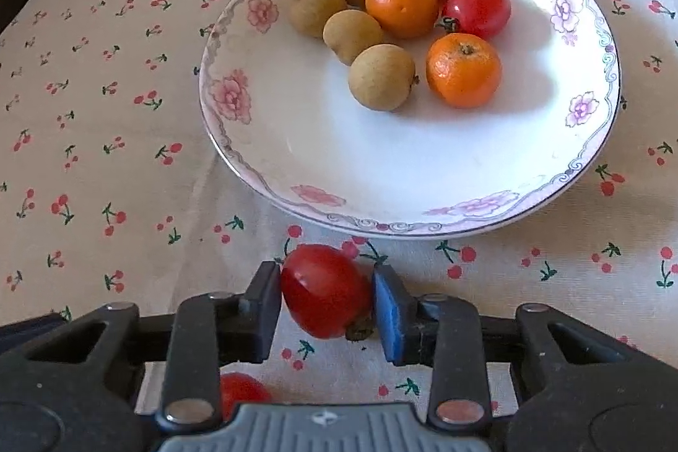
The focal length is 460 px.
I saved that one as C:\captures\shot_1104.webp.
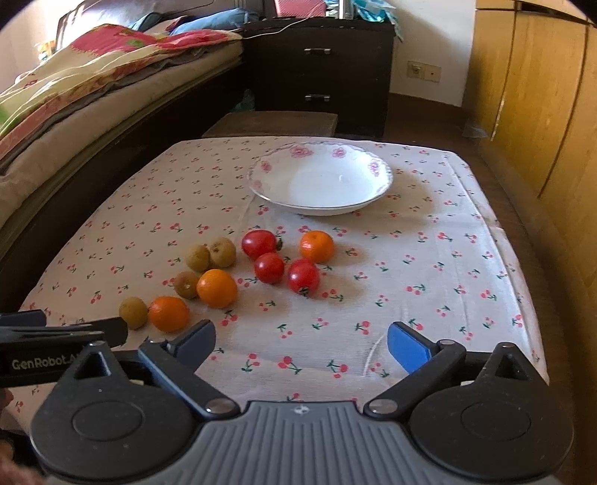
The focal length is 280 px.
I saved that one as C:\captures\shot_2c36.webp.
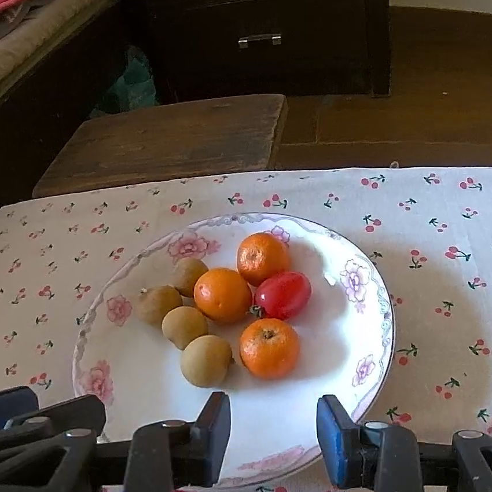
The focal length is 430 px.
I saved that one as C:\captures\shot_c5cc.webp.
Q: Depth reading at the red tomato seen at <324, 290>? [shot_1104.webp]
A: 13.4 centimeters.
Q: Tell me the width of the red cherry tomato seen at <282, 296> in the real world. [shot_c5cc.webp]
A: About 3.4 centimeters, judging by the image.
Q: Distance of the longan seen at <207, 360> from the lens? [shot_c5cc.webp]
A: It's about 23.2 centimeters away.
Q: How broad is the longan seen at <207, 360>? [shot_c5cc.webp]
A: It measures about 3.0 centimeters.
